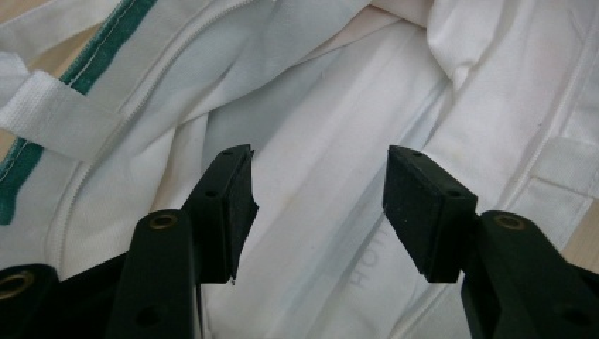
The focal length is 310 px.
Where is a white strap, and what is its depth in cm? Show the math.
Pixel: (48, 115)
Opposite edges: (42, 145), (75, 90)
Size in pixels = √((75 - 42)² + (145 - 90)²) = 64 px
Real size ≈ 2.3 cm
Distance from the camera = focal length × real size / size in pixels = 310 × 2.3 / 64 = 11.1 cm
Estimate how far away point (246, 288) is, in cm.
18.0
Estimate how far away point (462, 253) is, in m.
0.08
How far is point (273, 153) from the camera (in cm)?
20.0
